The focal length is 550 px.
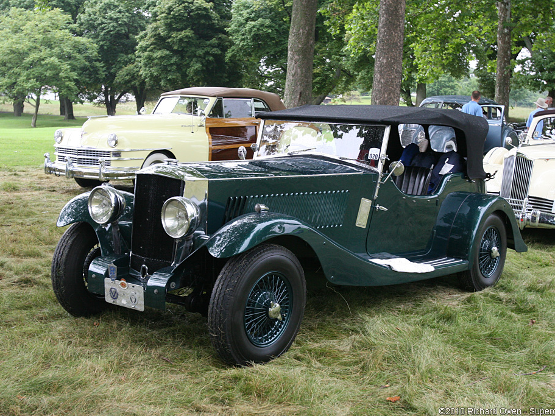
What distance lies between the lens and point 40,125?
122 ft

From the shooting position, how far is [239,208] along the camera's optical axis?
3.81m

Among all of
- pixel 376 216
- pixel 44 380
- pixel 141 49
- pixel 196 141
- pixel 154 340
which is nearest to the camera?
pixel 44 380

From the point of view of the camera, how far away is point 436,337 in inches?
157

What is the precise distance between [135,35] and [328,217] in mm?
40080

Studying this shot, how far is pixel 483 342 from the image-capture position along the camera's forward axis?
399 centimetres

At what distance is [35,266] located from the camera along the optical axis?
547 centimetres

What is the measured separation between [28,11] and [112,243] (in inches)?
1558

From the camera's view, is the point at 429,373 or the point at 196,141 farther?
the point at 196,141

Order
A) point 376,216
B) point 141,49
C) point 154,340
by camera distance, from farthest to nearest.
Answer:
1. point 141,49
2. point 376,216
3. point 154,340

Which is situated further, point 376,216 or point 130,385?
point 376,216

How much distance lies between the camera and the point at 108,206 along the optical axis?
13.1 feet

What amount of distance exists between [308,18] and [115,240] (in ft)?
25.9

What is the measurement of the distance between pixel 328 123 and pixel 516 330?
91.1 inches

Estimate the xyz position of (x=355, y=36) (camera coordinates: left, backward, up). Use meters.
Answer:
(-2.60, -18.21, 5.70)

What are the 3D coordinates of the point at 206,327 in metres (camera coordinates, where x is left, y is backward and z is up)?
(0.54, -4.16, -0.91)

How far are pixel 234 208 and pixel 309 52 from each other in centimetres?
769

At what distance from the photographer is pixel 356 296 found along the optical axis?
494 centimetres

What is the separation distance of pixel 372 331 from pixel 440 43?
49.7 ft

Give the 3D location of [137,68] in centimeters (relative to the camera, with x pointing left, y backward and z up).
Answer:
(972, -3799, 972)

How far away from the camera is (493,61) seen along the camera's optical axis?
898 inches

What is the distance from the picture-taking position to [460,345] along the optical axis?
3.93 meters

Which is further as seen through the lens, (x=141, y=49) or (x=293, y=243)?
(x=141, y=49)
